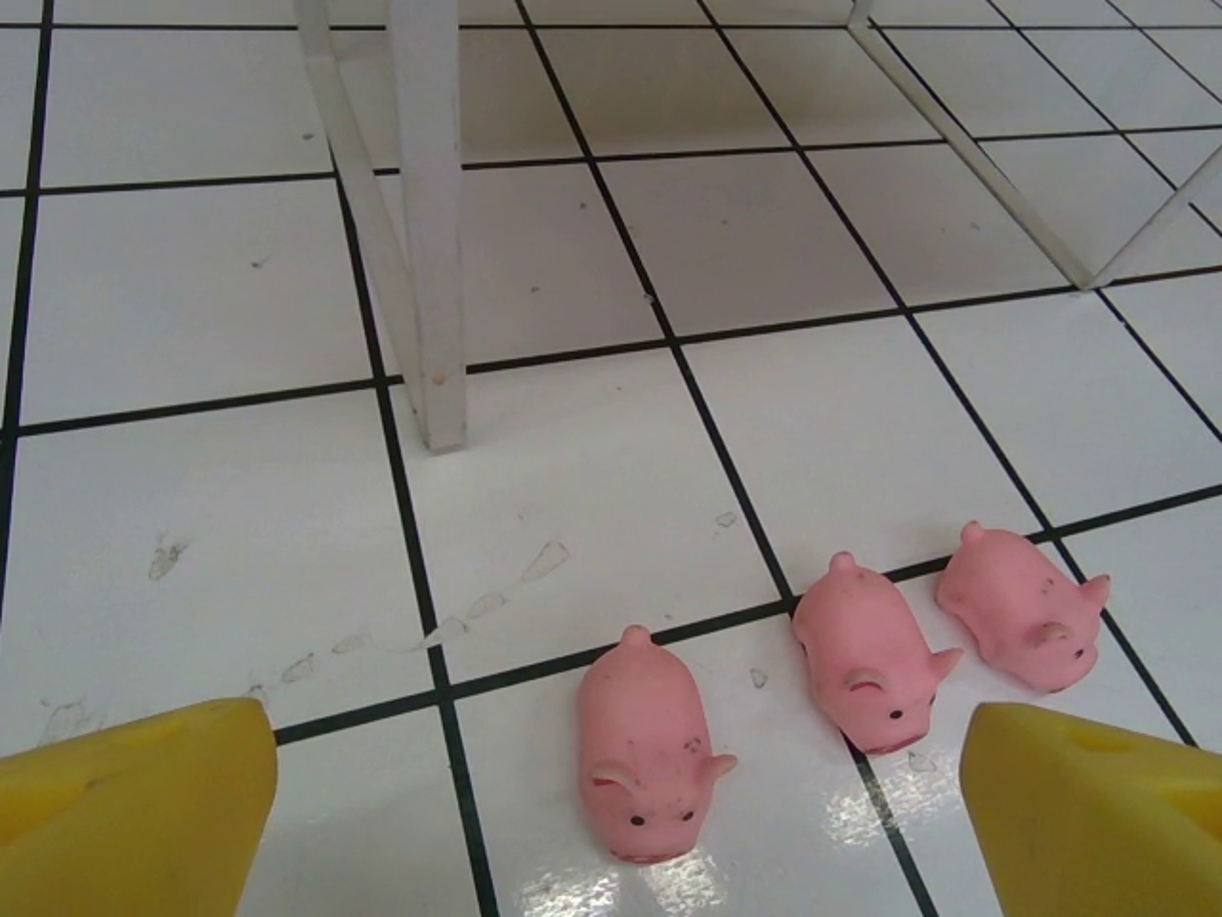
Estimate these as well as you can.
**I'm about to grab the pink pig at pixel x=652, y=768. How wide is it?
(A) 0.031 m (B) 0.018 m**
A

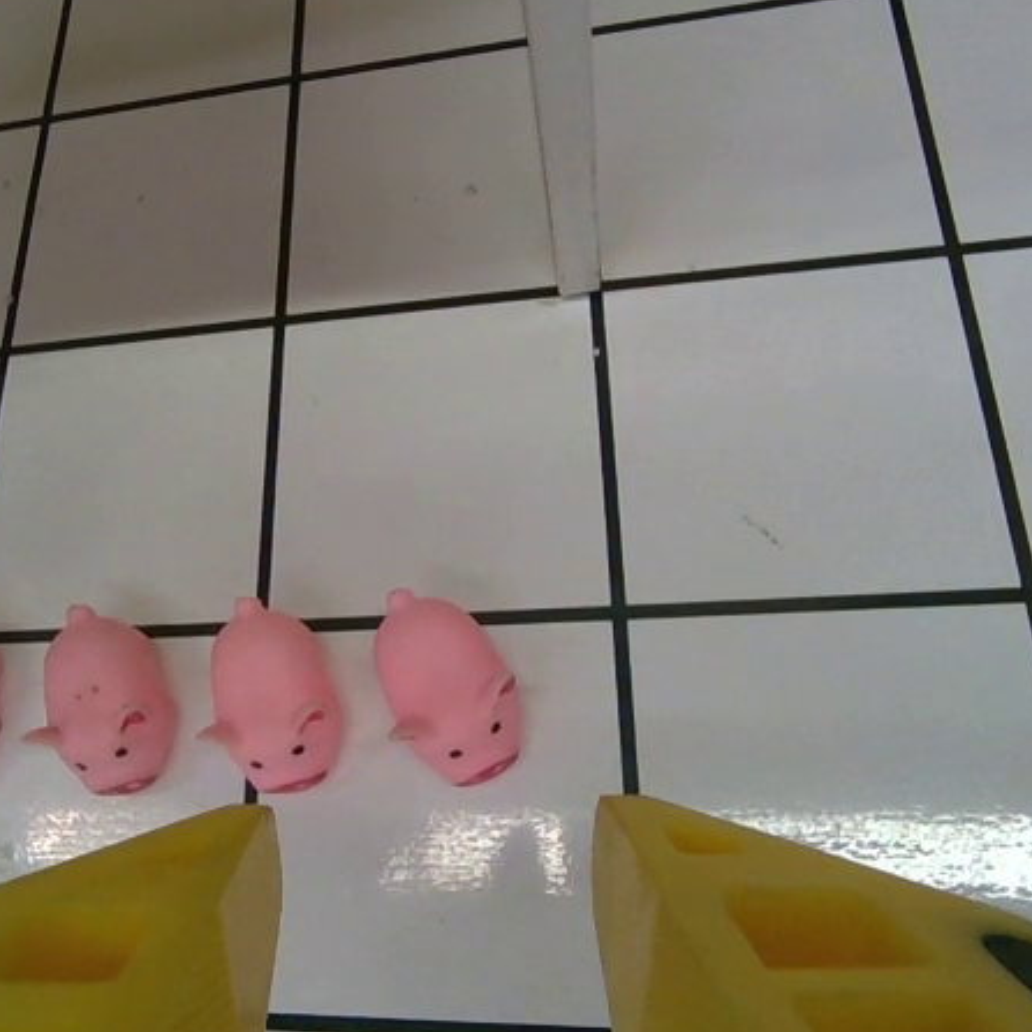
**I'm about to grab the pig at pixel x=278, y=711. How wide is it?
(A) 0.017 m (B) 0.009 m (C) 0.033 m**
C

